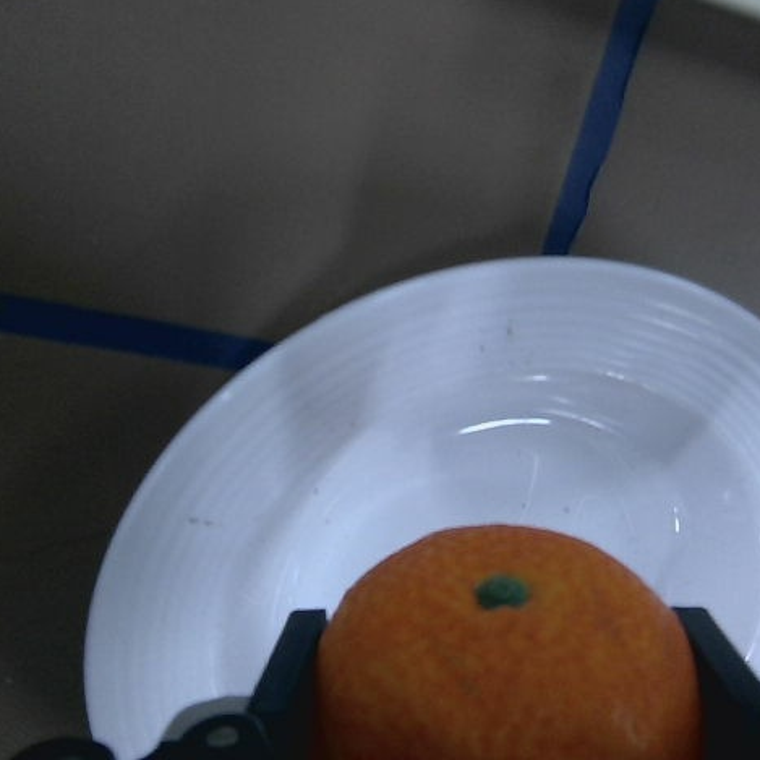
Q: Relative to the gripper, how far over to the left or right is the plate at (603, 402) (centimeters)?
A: 3.3cm to the right
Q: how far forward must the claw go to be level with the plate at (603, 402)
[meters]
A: 0.050m
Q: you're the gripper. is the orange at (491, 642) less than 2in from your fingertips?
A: yes
